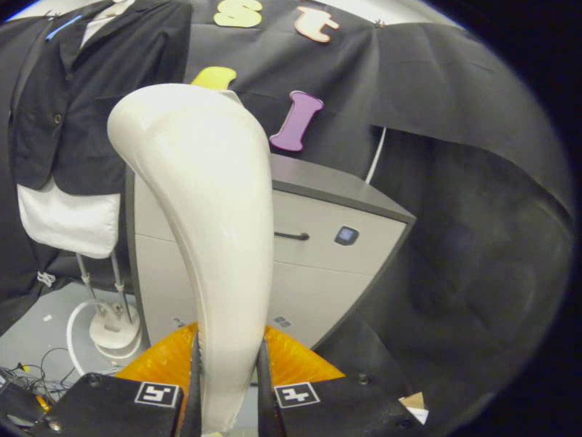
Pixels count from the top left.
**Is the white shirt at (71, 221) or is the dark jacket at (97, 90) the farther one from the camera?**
the white shirt

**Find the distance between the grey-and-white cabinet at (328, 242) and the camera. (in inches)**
approximately 17.5 in

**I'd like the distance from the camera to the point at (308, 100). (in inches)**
approximately 33.9 in

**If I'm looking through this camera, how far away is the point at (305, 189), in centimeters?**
approximately 38.9 cm

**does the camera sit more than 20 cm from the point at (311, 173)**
yes

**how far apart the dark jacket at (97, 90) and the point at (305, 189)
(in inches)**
approximately 19.1 in

